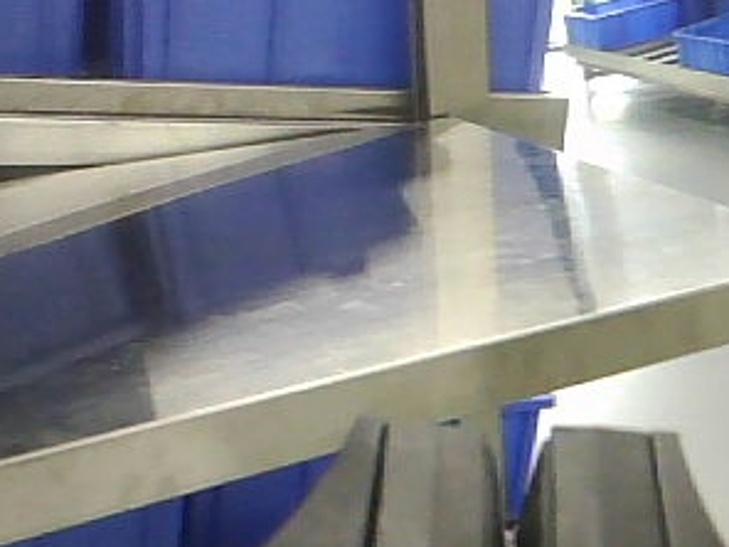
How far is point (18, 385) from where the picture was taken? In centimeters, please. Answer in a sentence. From the lens, point (18, 385) is about 54.5 cm away.
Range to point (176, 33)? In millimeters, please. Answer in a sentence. From the viewpoint of this photo, point (176, 33) is 1053 mm away.
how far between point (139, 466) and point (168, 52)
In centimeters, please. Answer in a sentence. The vector from point (139, 466) to point (168, 52) has a length of 63.1 cm.
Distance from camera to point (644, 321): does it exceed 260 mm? Yes.
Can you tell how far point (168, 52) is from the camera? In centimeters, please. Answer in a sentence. Point (168, 52) is at a depth of 105.7 cm.
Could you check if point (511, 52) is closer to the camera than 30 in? No.
